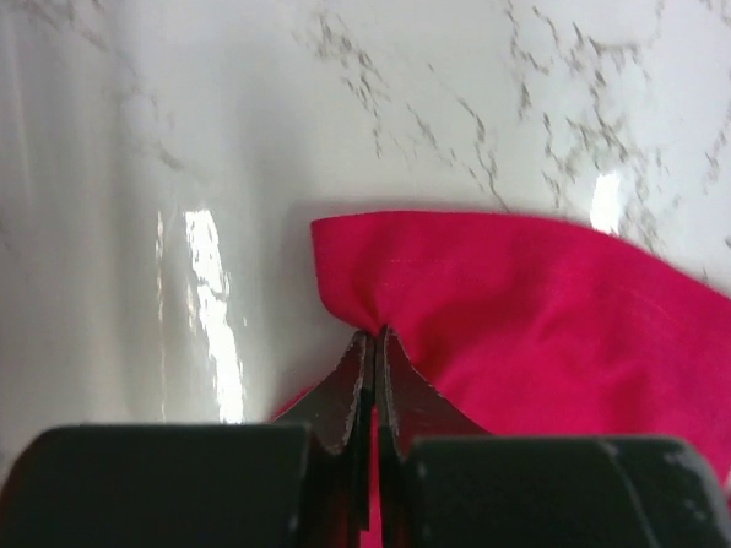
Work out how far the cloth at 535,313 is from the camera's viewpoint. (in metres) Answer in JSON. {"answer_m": 0.155}
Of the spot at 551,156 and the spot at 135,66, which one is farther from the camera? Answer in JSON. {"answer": "spot at 551,156"}
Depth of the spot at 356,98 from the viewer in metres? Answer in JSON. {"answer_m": 0.137}
